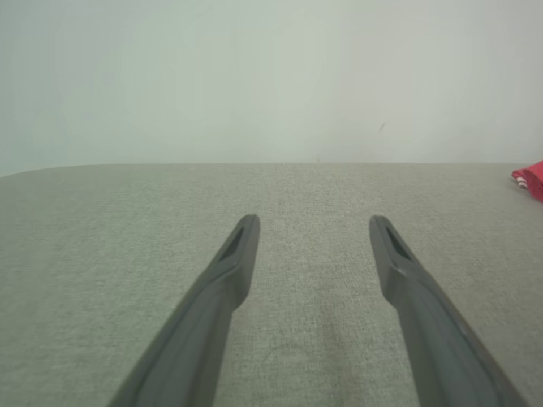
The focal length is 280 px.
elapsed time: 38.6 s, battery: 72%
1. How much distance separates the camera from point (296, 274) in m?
0.177 m
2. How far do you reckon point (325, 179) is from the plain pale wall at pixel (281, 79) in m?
0.267 m
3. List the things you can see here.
Two gripper fingers, a flat grey surface, a pale wall, part of a red item
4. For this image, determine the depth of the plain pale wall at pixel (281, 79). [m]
0.481 m
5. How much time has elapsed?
The elapsed time is 38.6 s.
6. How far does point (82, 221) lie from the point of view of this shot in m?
0.244 m
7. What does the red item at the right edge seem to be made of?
Fabric, by the look of it
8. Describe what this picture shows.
Two grey gripper fingers reach over a mostly bare greyish surface in front of a pale wall, with a bit of something red and white at the right edge.
